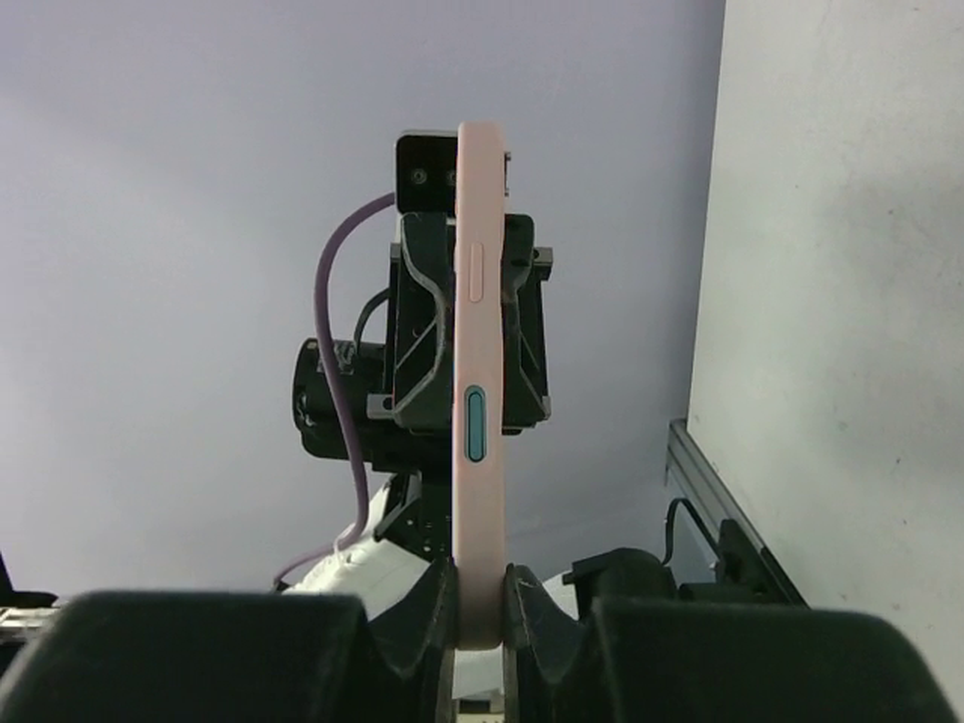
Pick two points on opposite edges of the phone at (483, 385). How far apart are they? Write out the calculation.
True size ~ 1.2 cm
Endpoints: (454, 385), (502, 385)
Size in the image = 502 - 454 = 48 px
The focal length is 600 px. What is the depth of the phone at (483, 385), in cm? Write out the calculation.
Depth = focal length * true size / size in the image = 600 * 1.2 / 48 = 15.0 cm
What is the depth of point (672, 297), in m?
0.65
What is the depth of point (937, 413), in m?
0.28
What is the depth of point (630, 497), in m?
0.76
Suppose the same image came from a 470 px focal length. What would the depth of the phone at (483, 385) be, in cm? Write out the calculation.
Depth = focal length * true size / size in the image = 470 * 1.2 / 48 = 11.8 cm
